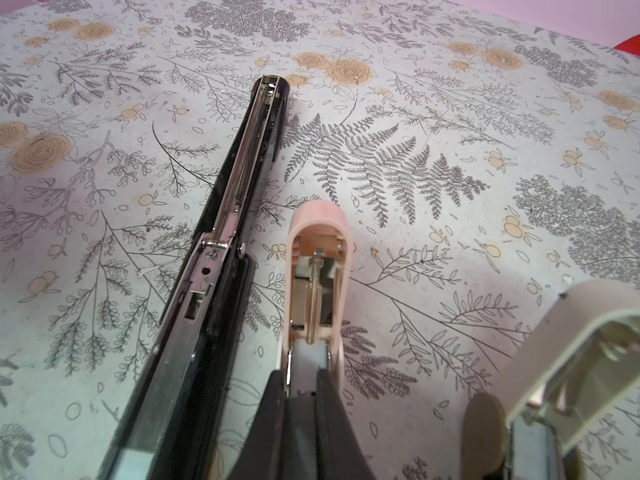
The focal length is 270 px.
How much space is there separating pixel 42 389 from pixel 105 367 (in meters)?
0.026

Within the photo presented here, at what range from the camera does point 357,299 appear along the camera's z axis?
0.491 ft

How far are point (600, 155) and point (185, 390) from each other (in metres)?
0.323

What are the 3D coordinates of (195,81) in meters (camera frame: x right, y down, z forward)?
(-0.116, -0.139, 0.239)

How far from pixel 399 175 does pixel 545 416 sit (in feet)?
0.468

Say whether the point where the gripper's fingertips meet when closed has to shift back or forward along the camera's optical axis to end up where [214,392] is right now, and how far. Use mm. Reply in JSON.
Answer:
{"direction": "forward", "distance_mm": 18}

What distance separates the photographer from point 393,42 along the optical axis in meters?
0.303

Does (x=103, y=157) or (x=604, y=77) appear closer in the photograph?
(x=103, y=157)

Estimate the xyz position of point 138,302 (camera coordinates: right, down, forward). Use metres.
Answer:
(-0.096, 0.031, 0.137)

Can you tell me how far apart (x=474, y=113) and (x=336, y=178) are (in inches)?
5.88

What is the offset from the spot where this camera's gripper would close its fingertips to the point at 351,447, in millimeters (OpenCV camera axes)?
(15, -3, -31)

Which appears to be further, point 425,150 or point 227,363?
point 425,150

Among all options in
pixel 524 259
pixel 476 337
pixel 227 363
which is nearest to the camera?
pixel 227 363

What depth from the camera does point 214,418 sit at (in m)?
0.113

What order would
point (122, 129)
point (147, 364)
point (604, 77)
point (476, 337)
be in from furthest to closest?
point (604, 77) → point (122, 129) → point (476, 337) → point (147, 364)

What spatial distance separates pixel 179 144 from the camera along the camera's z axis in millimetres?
197

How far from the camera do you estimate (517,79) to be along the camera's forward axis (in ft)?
0.921

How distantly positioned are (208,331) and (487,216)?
0.597 ft

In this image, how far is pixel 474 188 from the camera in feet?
0.654

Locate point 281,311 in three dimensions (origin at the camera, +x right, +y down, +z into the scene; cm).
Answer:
(-2.1, 3.5, 14.3)

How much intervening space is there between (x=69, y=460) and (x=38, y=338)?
0.057m

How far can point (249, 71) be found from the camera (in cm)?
25.4

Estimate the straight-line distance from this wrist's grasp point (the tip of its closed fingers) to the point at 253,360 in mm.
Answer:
43

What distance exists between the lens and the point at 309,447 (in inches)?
3.12

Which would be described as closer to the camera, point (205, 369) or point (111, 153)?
point (205, 369)

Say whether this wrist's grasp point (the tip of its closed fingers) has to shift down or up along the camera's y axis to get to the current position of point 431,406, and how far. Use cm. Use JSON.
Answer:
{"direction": "down", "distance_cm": 2.2}

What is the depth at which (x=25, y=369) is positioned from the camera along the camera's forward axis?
0.117 m
